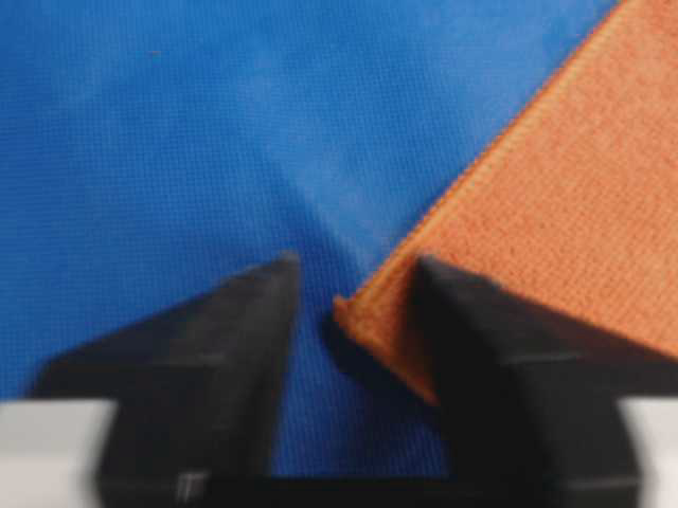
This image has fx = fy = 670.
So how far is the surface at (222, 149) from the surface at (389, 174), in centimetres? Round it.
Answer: Around 4 centimetres.
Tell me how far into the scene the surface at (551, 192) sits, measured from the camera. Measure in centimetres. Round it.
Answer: Around 18 centimetres.
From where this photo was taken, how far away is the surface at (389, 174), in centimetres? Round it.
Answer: Around 17 centimetres.
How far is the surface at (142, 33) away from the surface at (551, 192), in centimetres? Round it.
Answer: Around 12 centimetres.
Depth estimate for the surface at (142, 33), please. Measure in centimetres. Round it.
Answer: Around 18 centimetres.
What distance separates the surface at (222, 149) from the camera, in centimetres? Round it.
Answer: Around 17 centimetres.
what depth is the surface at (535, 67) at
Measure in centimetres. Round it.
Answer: Around 18 centimetres.
